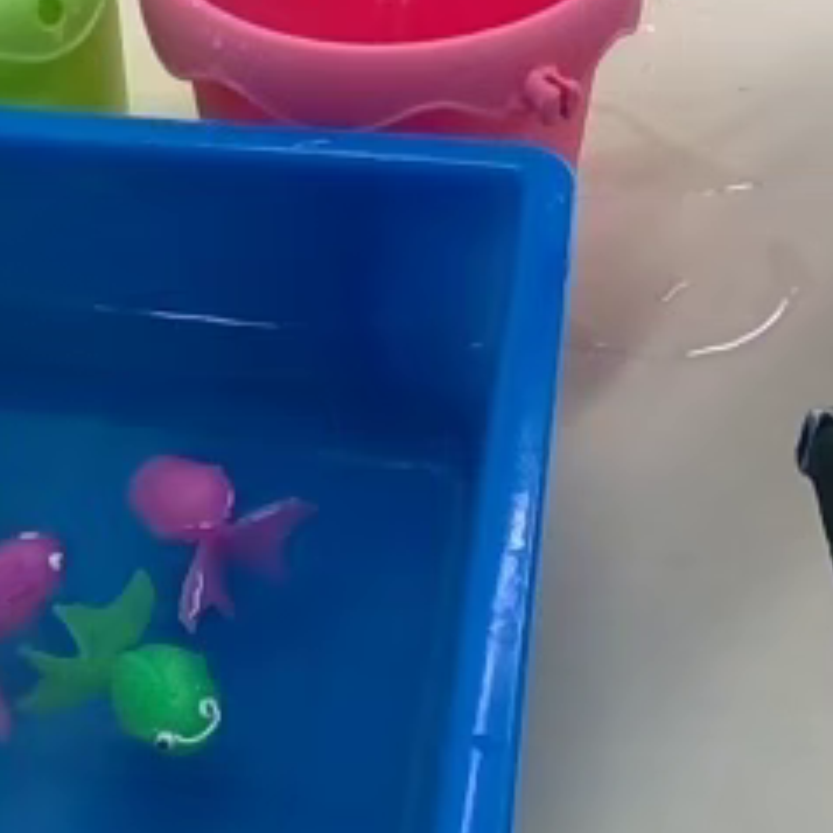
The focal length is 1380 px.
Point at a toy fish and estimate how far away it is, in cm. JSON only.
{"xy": [159, 687], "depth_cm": 24.6}
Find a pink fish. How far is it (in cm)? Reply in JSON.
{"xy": [183, 495], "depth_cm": 28.6}
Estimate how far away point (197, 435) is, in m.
0.303
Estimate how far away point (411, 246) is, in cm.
28.7
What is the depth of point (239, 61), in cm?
29.6
